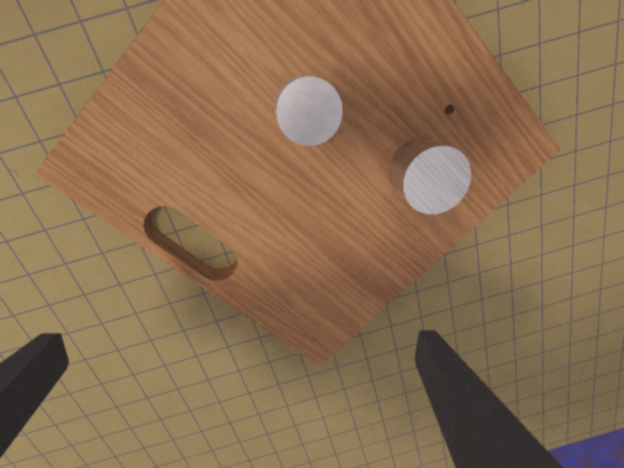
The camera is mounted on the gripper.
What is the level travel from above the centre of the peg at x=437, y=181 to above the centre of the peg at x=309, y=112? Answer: 6 cm
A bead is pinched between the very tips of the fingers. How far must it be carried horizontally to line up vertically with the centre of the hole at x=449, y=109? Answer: 11 cm
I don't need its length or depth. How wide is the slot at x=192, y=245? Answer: 2 cm
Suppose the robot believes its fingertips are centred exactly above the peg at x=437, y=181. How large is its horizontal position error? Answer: 9 cm
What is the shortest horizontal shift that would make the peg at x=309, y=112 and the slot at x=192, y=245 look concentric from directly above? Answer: 8 cm
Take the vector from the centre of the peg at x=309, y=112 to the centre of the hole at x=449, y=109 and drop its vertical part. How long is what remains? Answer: 7 cm
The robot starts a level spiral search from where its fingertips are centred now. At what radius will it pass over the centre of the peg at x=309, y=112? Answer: 6 cm
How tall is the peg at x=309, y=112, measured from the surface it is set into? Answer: 2 cm
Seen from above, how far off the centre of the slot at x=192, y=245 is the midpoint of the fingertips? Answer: 3 cm
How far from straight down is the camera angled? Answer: 24 degrees
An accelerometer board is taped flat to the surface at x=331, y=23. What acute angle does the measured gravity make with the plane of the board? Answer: 90 degrees
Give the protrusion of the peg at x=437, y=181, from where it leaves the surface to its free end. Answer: 2 cm
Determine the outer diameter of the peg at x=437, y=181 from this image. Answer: 3 cm
